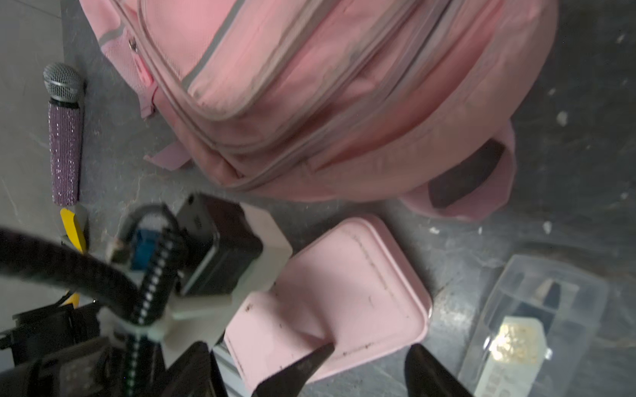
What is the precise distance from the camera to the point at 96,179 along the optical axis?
458 mm

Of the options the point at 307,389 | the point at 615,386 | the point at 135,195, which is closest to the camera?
the point at 615,386

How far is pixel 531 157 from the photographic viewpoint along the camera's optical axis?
15.4 cm

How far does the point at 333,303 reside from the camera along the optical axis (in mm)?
195

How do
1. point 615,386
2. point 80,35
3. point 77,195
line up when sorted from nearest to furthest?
point 615,386, point 80,35, point 77,195

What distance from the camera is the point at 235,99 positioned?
174 millimetres

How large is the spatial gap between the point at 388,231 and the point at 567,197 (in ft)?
0.335

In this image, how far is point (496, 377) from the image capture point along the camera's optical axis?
165mm

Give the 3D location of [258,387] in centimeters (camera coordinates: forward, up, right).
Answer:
(14.8, -10.5, -3.6)

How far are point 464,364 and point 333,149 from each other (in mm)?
166

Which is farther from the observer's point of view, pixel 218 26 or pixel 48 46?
pixel 48 46

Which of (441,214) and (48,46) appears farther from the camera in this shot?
(48,46)

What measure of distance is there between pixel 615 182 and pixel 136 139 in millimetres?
493

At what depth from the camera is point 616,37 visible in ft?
0.443

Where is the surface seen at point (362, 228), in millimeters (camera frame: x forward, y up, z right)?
(182, -20, 32)

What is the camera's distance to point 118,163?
412 mm

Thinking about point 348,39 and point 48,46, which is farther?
point 48,46

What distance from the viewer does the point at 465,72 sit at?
4.79 inches

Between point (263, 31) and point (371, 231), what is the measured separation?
0.139m

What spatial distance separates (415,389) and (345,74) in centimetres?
13.9

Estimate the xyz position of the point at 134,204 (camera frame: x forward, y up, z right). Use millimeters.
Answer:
(396, -9, -287)

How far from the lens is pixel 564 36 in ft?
0.474

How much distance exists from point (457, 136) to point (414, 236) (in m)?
0.088
